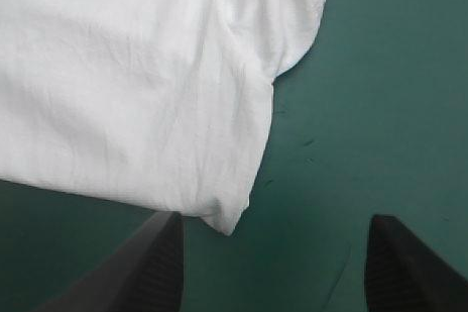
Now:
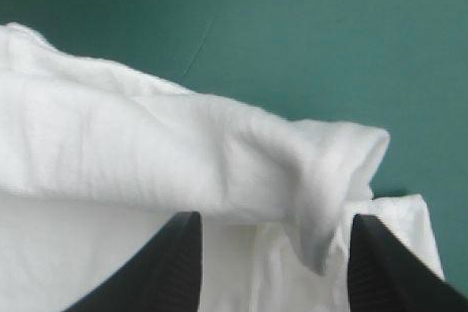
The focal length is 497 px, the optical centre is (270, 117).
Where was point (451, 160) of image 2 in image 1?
out of view
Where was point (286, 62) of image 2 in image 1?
out of view
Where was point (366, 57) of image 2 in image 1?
out of view
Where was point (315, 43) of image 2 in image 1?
out of view
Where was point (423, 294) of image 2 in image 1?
on the gripper
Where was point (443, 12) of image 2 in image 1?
out of view
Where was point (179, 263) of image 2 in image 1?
on the gripper
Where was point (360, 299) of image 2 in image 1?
on the gripper
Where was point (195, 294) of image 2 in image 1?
on the gripper
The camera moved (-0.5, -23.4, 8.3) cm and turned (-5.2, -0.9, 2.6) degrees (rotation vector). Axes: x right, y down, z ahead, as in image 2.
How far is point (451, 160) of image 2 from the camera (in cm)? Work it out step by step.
Match in image 1: out of view, so can't triangulate
Depth by eye: about 20.6 cm
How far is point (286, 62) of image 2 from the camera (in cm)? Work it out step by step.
Match in image 1: out of view, so can't triangulate
Depth by eye: about 20.5 cm
